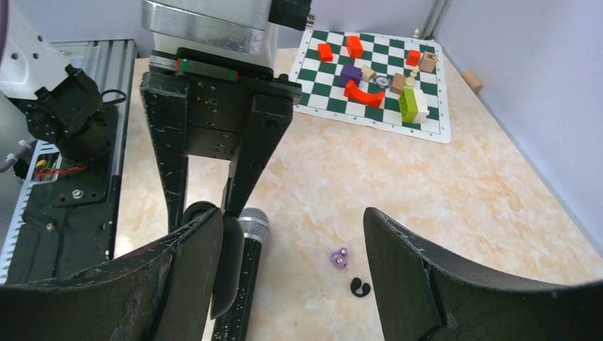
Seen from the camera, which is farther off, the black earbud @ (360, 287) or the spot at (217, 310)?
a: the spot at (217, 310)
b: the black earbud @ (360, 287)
b
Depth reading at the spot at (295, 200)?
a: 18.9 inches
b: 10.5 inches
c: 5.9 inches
a
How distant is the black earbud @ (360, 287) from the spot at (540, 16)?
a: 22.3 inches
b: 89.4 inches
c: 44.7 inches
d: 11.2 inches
a
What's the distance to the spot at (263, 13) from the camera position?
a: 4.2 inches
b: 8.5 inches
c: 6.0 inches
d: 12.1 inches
a
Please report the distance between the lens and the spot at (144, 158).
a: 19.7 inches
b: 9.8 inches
a
